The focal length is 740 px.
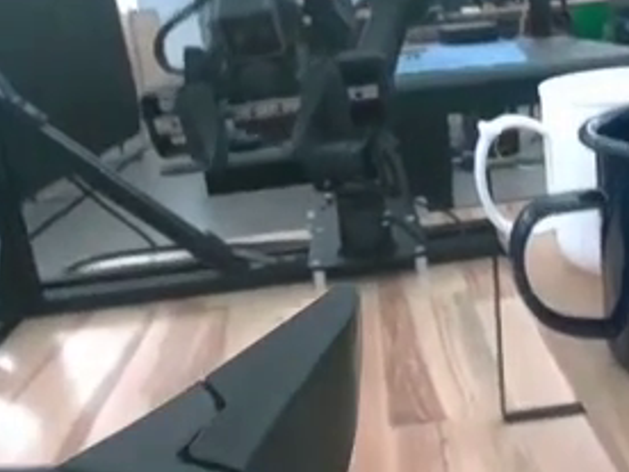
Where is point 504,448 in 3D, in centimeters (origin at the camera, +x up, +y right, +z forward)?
(-13.6, 12.3, 47.3)

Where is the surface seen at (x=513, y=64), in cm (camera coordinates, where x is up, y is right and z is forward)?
(27.0, 31.5, 112.6)

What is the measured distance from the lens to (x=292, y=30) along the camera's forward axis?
0.553m

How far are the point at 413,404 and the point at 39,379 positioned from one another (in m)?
0.337

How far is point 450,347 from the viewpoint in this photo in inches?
24.08

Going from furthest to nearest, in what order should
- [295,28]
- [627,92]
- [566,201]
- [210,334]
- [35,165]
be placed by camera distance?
[35,165] → [210,334] → [295,28] → [627,92] → [566,201]

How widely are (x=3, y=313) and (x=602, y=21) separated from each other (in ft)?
18.344

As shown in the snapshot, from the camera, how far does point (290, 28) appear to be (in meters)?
0.551

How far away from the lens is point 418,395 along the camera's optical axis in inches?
21.80

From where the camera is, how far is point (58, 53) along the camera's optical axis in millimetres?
4347

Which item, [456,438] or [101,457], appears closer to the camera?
[101,457]

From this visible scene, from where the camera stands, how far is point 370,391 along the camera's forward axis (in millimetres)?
570

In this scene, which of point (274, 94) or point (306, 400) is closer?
point (306, 400)

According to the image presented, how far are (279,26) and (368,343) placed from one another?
273 mm

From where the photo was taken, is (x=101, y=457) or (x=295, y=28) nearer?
(x=101, y=457)

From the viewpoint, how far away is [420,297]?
71.4cm

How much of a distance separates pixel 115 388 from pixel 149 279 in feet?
0.676

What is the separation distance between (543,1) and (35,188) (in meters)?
1.144

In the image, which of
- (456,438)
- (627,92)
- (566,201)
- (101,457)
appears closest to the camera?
(101,457)

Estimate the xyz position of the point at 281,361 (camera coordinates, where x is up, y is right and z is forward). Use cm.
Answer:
(-1.3, -0.3, 8.1)

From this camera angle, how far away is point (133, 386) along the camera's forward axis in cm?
64.7

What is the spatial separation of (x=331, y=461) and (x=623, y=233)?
0.185 meters

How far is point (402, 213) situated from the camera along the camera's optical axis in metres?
0.839
